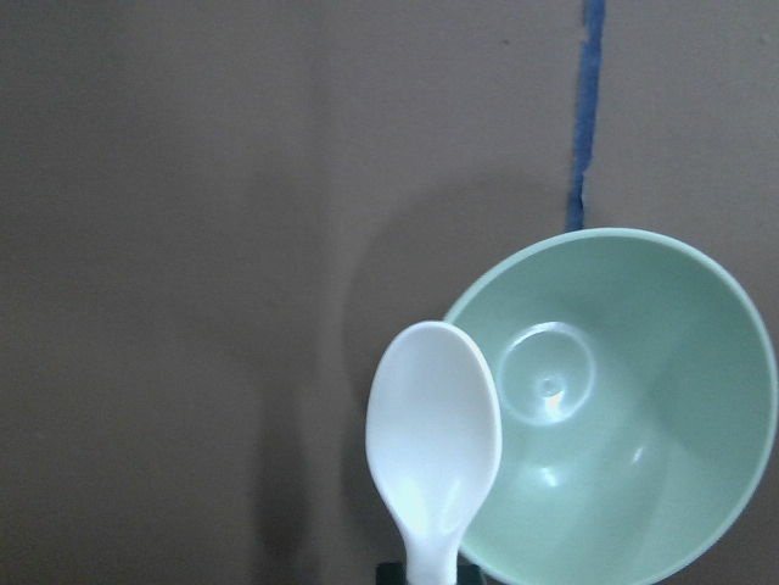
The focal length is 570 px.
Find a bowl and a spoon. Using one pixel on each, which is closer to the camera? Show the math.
Bowl: pixel (628, 352), depth ≈ 25.0 cm
Spoon: pixel (433, 414), depth ≈ 15.4 cm
Compare the depths: 15.4 < 25.0
Answer: spoon
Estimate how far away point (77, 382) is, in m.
0.244
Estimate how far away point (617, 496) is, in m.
0.250
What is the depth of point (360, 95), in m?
0.243
